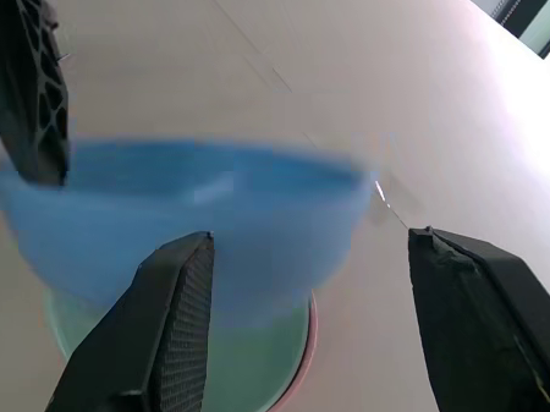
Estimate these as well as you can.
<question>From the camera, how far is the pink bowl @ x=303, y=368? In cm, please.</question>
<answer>26.0</answer>
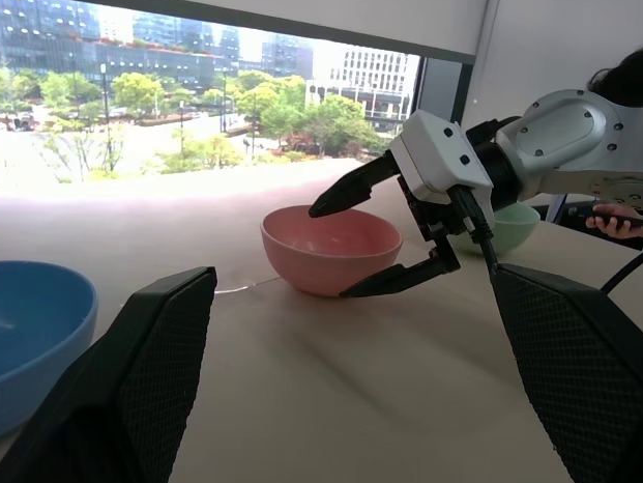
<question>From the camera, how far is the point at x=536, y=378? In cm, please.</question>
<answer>8.2</answer>
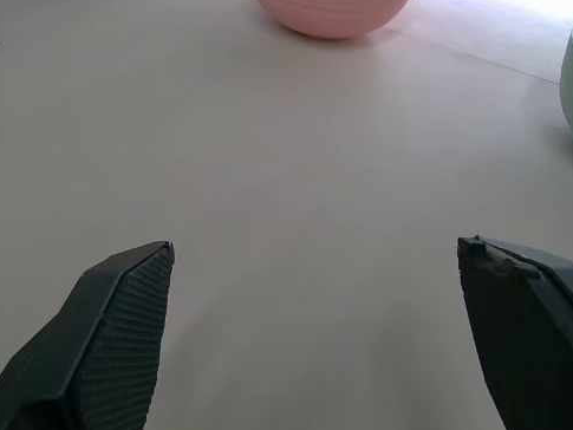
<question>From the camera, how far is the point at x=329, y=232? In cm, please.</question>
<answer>19.1</answer>
